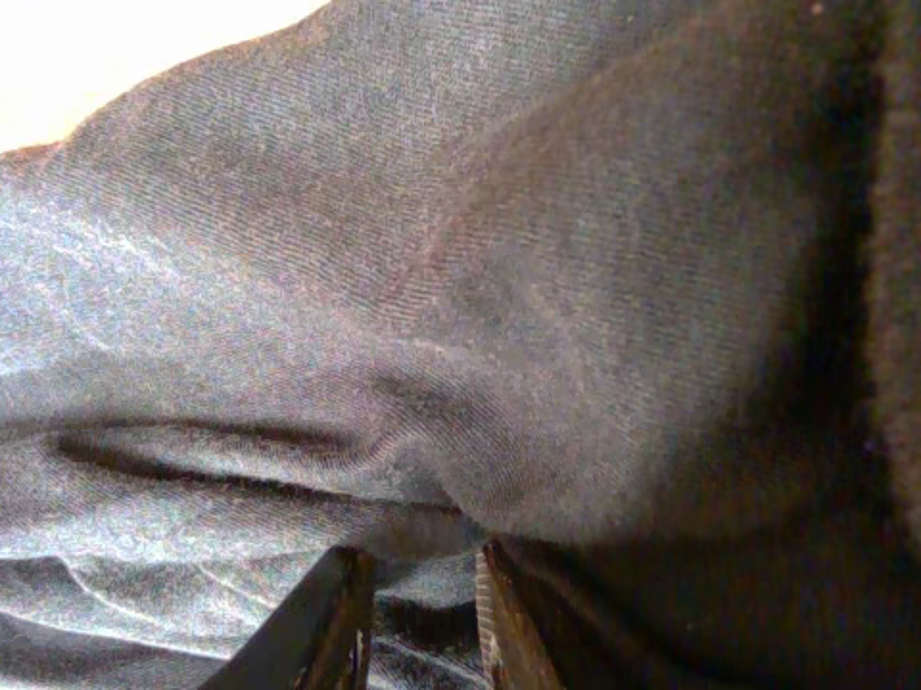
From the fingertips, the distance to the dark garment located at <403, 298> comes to 43 millimeters.
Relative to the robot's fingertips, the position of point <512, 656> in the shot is lower.
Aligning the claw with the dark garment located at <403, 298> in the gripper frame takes 3 millimeters to the left and 42 millimeters up.
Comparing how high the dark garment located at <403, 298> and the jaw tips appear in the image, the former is higher.
